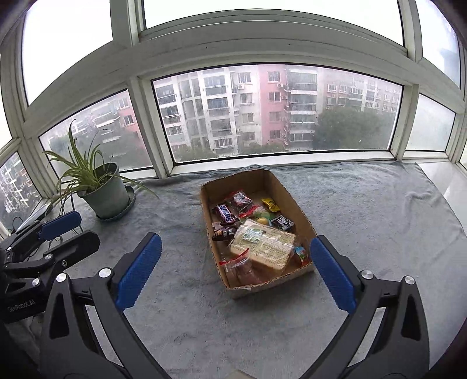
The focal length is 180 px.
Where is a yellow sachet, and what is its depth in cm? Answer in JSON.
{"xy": [271, 204], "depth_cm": 39.7}
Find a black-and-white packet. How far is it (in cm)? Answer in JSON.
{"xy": [284, 223], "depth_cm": 34.6}
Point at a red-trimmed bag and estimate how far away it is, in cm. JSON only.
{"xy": [239, 267], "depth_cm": 25.7}
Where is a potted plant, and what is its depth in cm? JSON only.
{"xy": [102, 187], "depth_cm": 36.2}
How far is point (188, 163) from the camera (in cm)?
56.8
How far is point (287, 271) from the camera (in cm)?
27.3
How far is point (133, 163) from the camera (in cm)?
56.1
